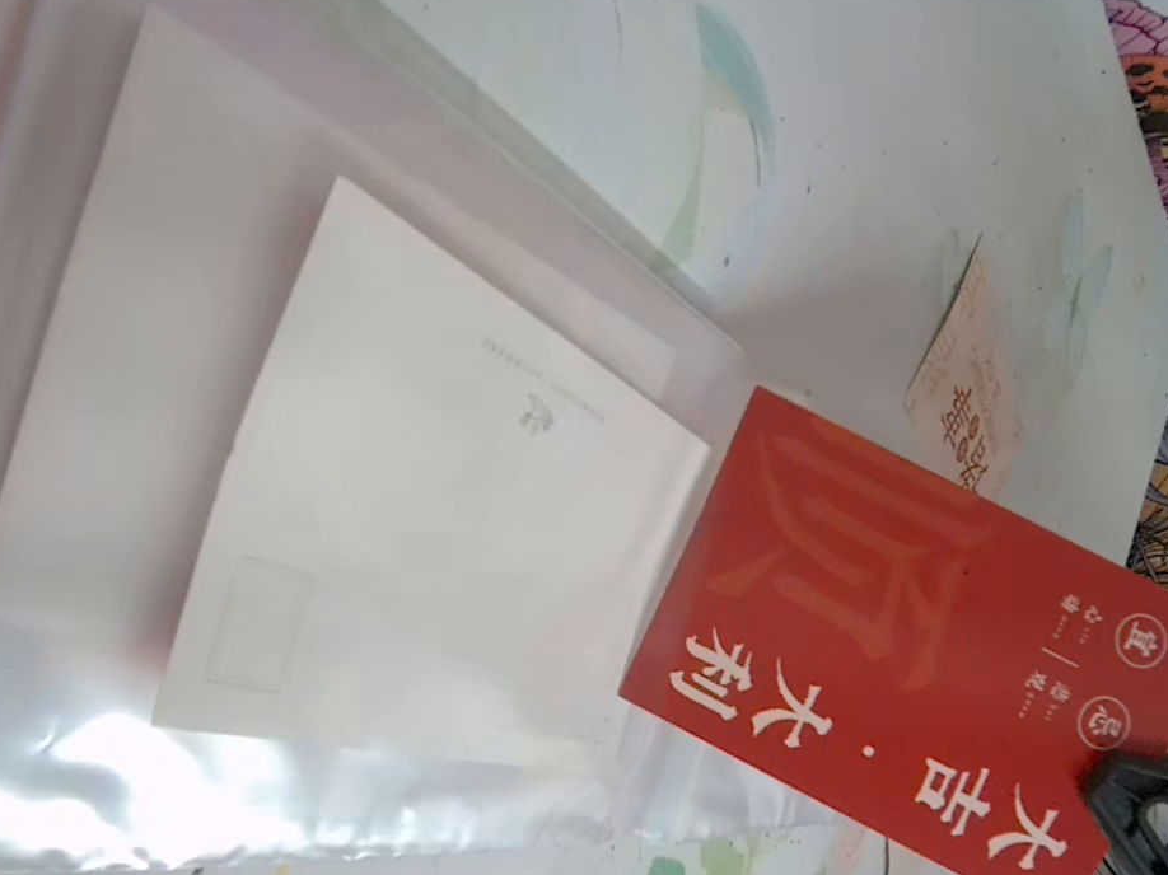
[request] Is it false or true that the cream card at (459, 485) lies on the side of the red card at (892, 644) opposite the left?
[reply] False
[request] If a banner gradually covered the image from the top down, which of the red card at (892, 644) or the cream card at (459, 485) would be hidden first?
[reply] The cream card
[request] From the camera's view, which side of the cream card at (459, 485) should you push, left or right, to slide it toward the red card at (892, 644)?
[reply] Left
